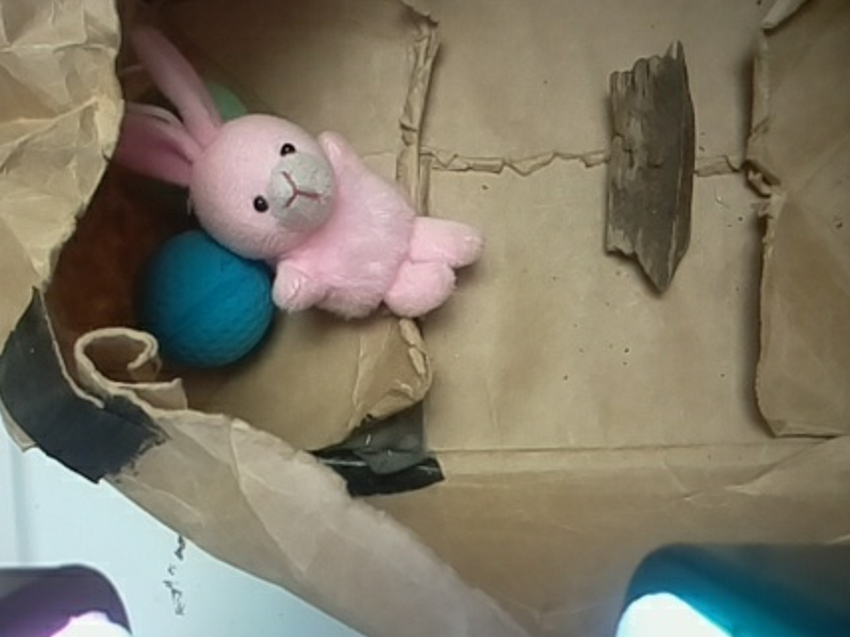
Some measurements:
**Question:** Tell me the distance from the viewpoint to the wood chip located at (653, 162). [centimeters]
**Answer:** 18.9 cm

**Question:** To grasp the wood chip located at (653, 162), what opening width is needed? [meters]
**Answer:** 0.024 m

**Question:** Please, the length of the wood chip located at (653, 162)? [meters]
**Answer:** 0.065 m

